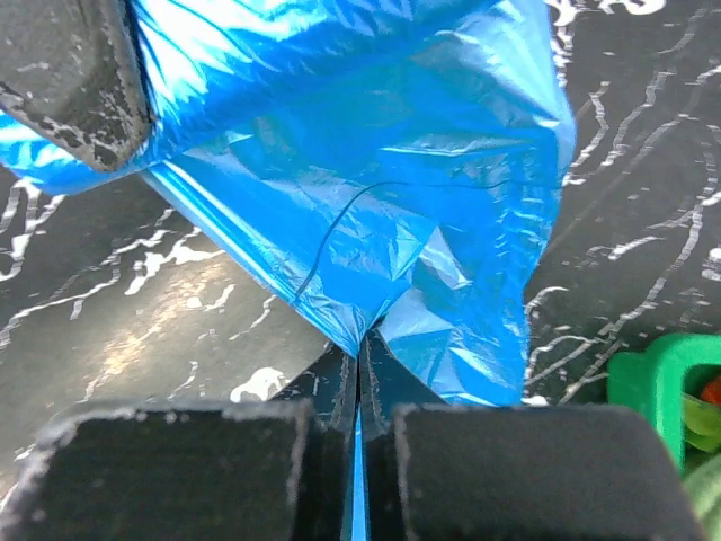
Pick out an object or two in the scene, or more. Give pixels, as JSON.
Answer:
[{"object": "trash bag", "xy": [373, 169]}]

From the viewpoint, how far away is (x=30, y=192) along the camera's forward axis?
0.238m

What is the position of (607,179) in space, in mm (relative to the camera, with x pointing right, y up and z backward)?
(135, 53, -244)

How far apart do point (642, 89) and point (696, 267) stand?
4.12 inches

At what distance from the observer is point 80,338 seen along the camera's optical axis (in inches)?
9.23

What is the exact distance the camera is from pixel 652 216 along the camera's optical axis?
24.4 centimetres

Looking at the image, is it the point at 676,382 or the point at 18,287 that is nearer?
the point at 676,382

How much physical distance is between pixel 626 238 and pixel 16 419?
0.344 metres

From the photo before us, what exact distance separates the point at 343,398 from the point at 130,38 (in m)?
0.069

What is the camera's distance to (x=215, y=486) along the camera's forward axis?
0.101 feet

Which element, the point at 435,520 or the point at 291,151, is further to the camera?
the point at 291,151

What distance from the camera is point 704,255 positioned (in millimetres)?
243

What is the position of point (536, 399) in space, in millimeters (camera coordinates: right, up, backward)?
(93, -67, -237)

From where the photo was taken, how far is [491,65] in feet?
0.277

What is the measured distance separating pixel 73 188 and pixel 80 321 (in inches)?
7.43

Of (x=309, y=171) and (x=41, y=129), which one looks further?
(x=309, y=171)

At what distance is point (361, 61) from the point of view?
72mm

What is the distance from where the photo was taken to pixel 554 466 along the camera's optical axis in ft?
0.104
